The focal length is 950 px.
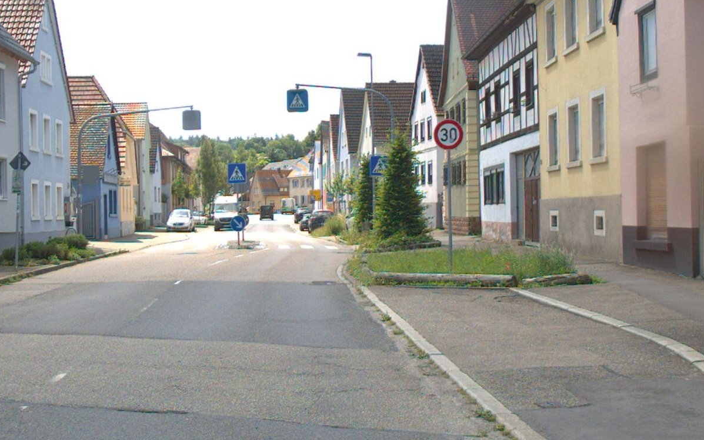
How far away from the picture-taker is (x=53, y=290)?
18.4 m

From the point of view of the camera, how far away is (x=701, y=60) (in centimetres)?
1719

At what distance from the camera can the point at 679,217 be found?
1778 centimetres

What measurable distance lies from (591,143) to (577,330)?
43.4 ft

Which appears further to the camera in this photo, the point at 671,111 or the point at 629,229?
the point at 629,229

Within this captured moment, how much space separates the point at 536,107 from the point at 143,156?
50.6 m

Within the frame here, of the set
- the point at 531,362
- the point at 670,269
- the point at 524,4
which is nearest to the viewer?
the point at 531,362

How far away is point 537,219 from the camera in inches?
1195

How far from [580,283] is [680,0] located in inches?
206

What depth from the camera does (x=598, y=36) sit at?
23049 millimetres

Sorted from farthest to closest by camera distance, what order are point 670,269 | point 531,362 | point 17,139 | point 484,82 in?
point 484,82 > point 17,139 > point 670,269 > point 531,362

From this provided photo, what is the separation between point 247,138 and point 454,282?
20295 millimetres

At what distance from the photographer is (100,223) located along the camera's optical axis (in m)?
47.5

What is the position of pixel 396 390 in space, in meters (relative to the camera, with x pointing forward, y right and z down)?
(8.19, 0.38, 1.39)

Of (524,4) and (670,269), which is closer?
(670,269)

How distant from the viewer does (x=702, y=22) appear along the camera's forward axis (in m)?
17.2

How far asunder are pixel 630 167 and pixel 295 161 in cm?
1855

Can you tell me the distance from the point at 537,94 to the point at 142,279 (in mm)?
14332

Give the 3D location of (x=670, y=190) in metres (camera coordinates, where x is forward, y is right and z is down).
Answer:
(18.12, 5.89, -0.53)

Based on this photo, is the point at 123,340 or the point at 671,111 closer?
the point at 123,340

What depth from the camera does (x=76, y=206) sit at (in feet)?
133

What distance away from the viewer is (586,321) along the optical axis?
12311 millimetres

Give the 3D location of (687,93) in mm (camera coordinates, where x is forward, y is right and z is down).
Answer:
(17224, 5901, -2136)
